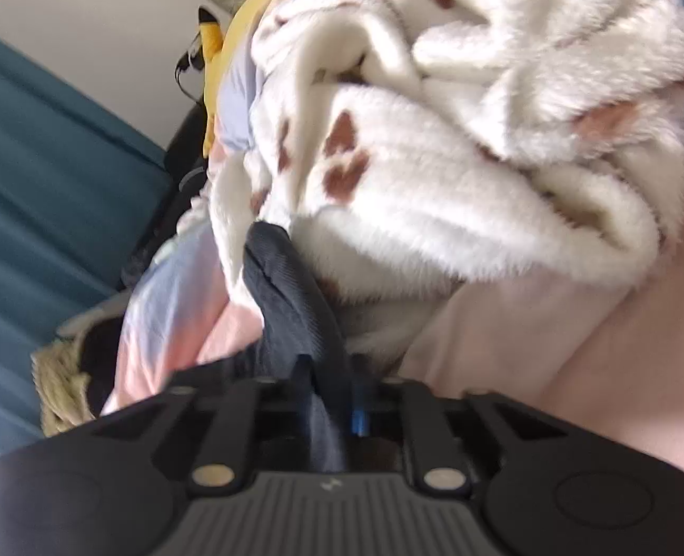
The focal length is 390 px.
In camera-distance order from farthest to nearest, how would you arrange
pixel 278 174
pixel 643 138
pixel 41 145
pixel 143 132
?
pixel 143 132 → pixel 41 145 → pixel 278 174 → pixel 643 138

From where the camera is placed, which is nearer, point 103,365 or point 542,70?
point 542,70

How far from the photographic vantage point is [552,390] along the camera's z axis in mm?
107

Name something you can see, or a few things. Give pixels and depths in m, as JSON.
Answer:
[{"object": "pink bedding", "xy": [575, 351], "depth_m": 0.105}, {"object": "white spotted fleece", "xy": [469, 151], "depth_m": 0.113}]

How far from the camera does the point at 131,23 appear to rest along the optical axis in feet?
3.301

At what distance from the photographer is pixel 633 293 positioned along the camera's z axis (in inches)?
3.80

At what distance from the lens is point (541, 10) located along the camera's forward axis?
10.2 cm

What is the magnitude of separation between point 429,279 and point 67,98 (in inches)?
76.20

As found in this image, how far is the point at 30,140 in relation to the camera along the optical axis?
1210 mm

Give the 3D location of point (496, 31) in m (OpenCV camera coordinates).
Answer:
(0.055, -0.086, 0.111)

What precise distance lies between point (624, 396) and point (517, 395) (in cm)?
3.6

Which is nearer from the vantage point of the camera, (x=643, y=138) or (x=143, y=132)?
(x=643, y=138)

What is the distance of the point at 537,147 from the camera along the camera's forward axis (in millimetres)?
99

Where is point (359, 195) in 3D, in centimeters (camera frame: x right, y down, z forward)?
(0.6, -3.1, 14.4)

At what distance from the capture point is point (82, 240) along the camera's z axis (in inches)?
53.56

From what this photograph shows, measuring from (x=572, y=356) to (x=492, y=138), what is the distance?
71 millimetres

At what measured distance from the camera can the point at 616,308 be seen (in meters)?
0.099

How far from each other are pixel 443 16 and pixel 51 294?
5.300 ft
